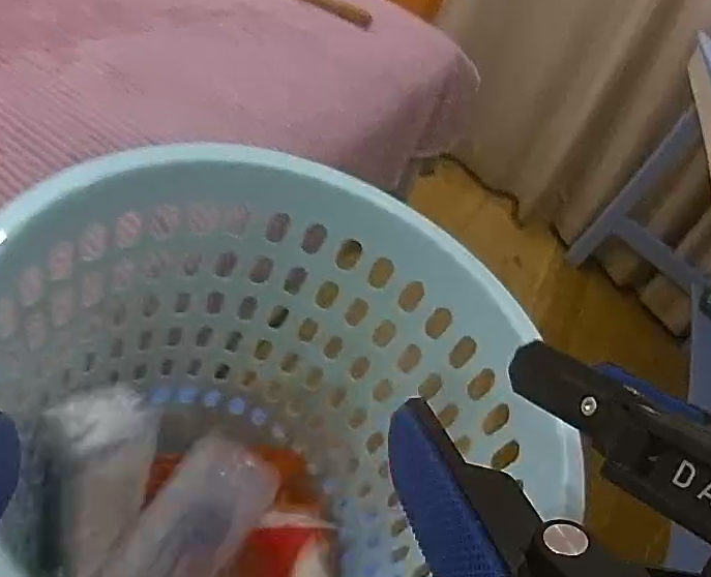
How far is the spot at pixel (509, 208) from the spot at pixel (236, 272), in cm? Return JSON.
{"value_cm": 151.1}

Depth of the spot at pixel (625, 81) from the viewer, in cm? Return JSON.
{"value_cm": 141.4}

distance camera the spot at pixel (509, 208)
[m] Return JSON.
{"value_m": 1.748}

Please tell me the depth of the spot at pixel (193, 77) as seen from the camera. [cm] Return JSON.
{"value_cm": 64.1}

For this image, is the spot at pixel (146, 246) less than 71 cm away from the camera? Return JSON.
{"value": true}

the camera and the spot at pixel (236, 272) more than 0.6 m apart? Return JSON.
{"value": false}

